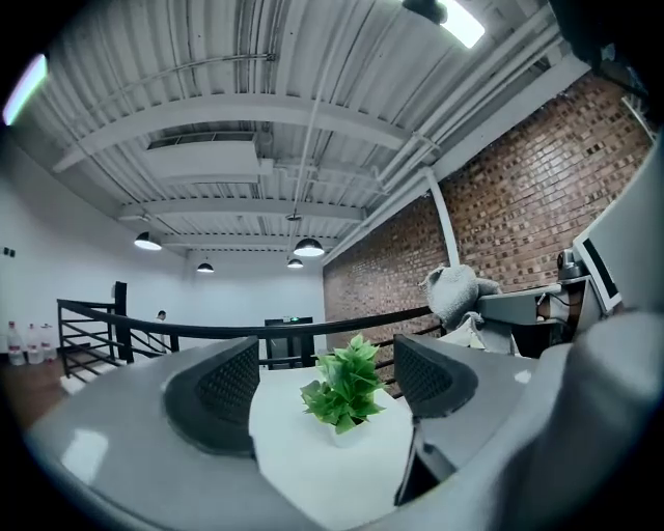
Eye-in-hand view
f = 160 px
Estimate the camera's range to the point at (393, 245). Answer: It's 2525 millimeters away.
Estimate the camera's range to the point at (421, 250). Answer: It's 1960 millimeters away.
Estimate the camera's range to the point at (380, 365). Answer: It's 1126 millimeters away.
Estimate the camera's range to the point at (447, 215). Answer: It's 1430 millimeters away.
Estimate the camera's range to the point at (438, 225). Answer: It's 1688 millimeters away.
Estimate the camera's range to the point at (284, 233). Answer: It's 4728 millimeters away.
